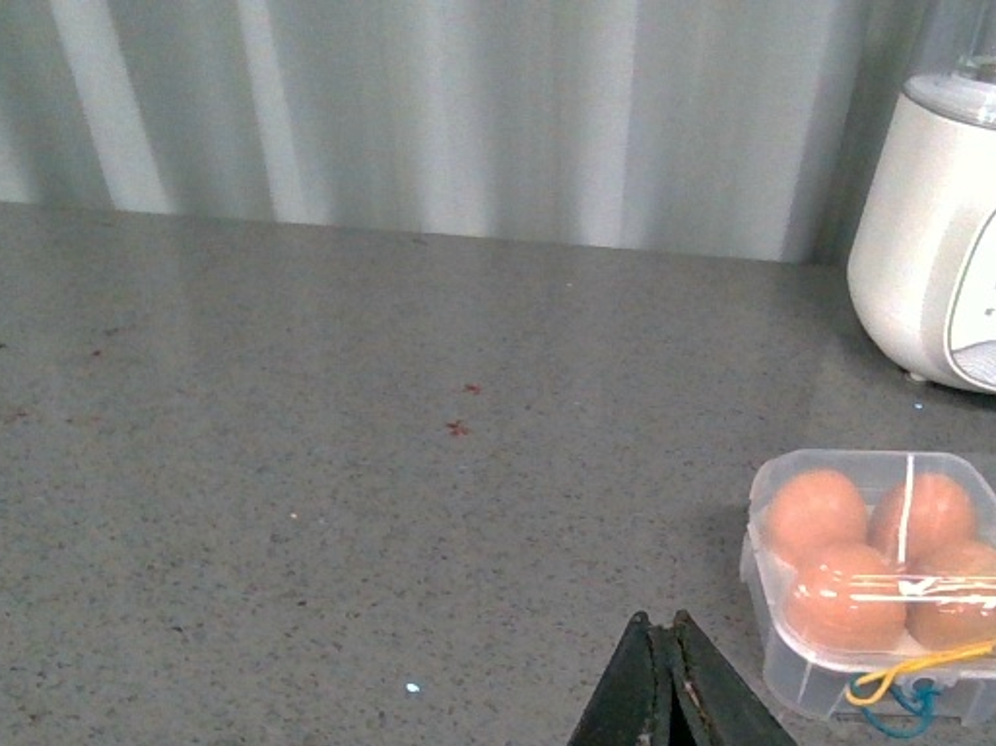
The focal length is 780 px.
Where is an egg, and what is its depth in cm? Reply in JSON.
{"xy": [816, 513], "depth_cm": 31.4}
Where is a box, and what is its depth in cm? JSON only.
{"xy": [962, 574], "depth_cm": 28.1}
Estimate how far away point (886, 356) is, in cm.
57.1
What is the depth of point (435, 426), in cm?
45.1
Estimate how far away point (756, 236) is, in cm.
72.4
